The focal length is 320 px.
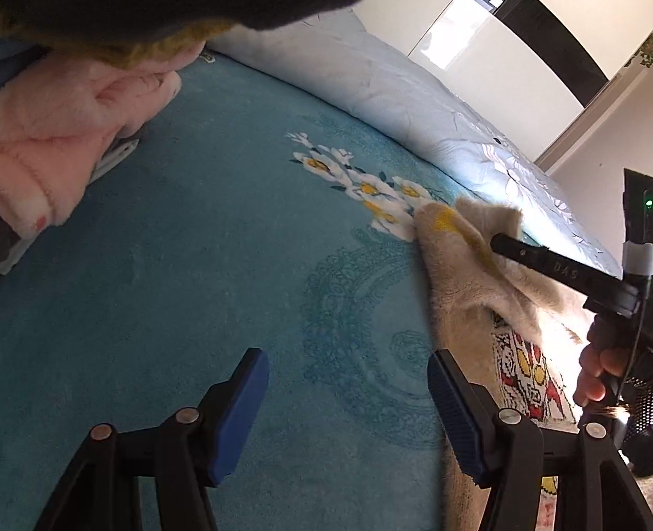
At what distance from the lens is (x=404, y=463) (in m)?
0.166

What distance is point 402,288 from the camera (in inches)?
10.74

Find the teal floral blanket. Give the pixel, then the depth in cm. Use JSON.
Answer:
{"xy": [160, 294], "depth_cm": 16.5}

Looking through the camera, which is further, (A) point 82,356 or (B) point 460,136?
(B) point 460,136

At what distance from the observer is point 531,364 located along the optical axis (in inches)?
10.54

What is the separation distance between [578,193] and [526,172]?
94.56 inches

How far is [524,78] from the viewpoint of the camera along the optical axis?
127.2 centimetres

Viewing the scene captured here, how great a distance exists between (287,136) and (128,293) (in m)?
0.259

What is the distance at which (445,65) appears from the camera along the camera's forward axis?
1.357m

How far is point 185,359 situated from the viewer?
0.151 meters

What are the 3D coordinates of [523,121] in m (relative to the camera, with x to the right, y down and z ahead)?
(1.138, -0.856, 1.446)

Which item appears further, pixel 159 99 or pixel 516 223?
pixel 516 223

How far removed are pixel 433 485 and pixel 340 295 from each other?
15.3cm

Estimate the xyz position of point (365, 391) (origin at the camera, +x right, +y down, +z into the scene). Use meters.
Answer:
(0.024, 0.081, 0.190)

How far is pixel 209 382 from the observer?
0.150m

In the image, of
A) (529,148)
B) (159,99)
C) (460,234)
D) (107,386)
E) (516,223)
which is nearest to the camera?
(107,386)

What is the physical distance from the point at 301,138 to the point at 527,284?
11.74 inches

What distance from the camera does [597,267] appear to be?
0.609 meters
